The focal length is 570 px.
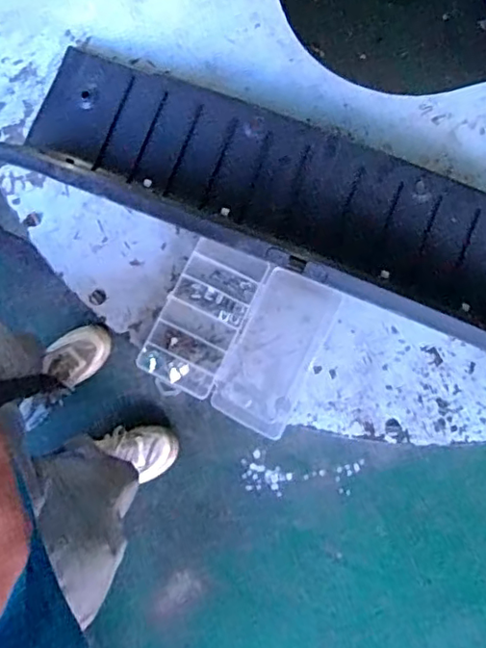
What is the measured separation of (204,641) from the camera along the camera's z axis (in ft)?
4.315

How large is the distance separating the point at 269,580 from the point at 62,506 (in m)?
0.828

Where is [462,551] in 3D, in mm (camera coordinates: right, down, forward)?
(460, 452, 1292)

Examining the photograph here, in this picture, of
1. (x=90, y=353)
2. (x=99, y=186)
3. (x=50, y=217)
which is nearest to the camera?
(x=99, y=186)

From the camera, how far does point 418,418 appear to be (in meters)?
0.785

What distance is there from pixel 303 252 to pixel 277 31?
0.396 m

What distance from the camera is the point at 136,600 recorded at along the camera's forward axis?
1.269 m

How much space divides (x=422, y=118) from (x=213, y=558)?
0.980 meters

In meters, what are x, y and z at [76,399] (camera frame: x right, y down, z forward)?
(-0.358, 0.145, 1.295)

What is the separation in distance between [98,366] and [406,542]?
2.471ft

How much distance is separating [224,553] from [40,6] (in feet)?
3.639

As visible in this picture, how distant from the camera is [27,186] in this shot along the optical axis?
79.5 centimetres

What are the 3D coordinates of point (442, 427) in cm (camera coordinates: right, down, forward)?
(26.4, 12.6, 78.3)

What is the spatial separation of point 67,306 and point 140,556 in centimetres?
53.6

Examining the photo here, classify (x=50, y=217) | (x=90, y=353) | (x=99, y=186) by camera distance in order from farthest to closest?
(x=90, y=353) > (x=50, y=217) > (x=99, y=186)

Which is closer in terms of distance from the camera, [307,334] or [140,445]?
[307,334]

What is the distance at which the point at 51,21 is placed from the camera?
81.2 cm

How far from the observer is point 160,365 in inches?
30.39

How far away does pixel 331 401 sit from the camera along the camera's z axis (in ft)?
2.581

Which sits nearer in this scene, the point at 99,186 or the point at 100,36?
the point at 99,186

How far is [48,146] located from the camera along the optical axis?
2.553ft

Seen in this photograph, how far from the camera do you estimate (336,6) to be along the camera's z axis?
1.548 meters
